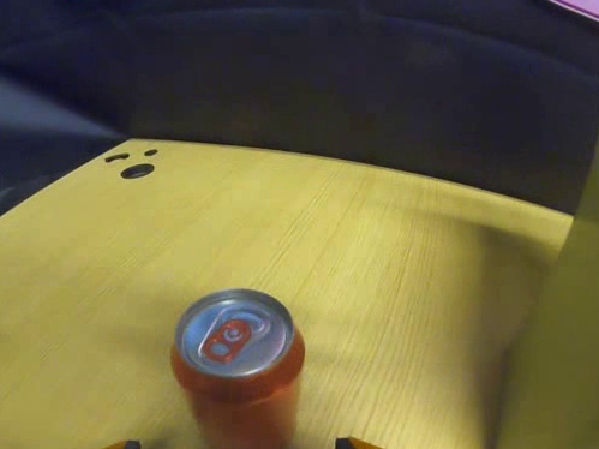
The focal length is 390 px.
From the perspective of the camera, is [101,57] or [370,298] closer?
[370,298]

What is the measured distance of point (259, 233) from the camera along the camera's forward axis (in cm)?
42.9

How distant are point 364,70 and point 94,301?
0.438 m

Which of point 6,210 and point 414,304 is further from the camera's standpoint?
point 6,210

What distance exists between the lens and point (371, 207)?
1.579ft

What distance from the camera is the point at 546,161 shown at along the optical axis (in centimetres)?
44.9

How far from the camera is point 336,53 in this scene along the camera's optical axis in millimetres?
449

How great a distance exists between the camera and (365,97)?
1.618 ft

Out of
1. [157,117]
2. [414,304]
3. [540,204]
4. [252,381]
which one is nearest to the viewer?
[252,381]

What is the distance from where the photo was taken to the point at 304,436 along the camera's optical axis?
0.219 meters

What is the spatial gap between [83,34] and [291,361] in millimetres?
645

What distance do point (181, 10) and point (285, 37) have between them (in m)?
0.150

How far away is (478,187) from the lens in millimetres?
540

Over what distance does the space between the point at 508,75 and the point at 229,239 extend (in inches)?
15.91

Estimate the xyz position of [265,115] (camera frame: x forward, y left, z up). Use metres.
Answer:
(0.579, 0.046, 0.192)

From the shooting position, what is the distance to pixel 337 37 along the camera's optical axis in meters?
0.429

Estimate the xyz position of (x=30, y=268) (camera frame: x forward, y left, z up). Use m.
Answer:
(0.377, 0.317, -0.048)

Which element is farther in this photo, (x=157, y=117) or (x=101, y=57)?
(x=157, y=117)

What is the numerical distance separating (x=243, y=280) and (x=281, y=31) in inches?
14.05

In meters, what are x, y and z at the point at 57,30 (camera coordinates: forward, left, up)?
(0.488, 0.378, 0.405)

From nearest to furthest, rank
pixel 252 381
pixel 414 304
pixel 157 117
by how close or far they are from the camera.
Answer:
pixel 252 381, pixel 414 304, pixel 157 117

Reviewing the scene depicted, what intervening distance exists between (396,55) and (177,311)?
41.1 cm

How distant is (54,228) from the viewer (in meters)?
0.458
